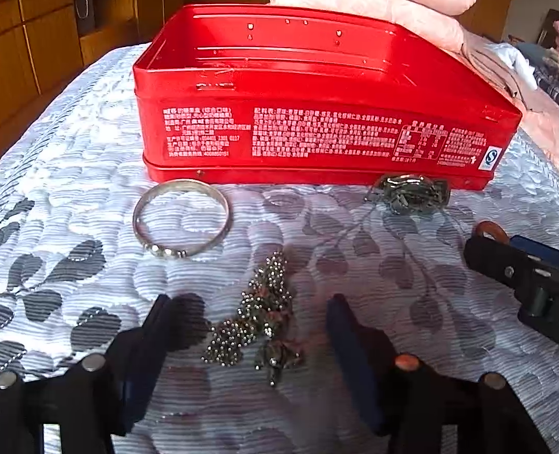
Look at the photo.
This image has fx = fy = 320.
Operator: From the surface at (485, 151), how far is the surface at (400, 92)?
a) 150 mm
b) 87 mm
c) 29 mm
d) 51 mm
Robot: b
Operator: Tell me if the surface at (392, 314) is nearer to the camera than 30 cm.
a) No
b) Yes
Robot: b
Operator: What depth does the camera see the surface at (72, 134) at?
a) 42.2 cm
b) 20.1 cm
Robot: b
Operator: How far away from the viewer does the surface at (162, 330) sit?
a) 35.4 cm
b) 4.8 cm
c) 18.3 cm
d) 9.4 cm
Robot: d
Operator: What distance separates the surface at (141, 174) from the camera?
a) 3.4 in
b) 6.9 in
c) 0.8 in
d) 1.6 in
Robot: b
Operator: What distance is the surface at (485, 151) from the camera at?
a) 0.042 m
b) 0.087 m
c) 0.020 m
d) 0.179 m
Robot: d
